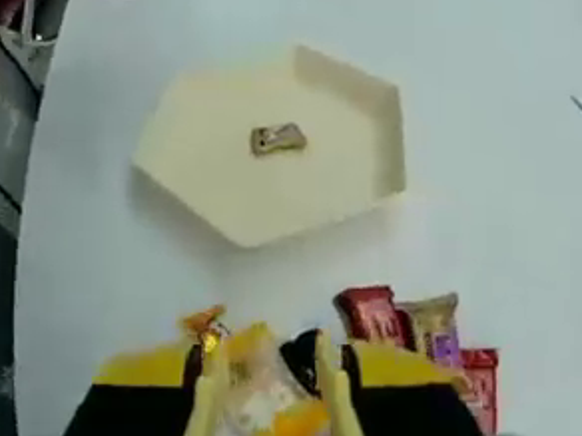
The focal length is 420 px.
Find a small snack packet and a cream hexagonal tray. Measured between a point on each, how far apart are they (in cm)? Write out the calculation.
Small snack packet: pixel (369, 311), depth ≈ 23.4 cm
Cream hexagonal tray: pixel (280, 194), depth ≈ 30.7 cm
Offset across the image ≈ 8.4 cm
Depth offset = 30.7 − 23.4 = 7.3 cm
Total distance = √(offset across the image² + depth offset²) = √(8.4² + 7.3²) = 11.1 cm
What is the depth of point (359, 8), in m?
0.52
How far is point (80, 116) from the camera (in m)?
0.38
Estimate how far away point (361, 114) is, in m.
0.36
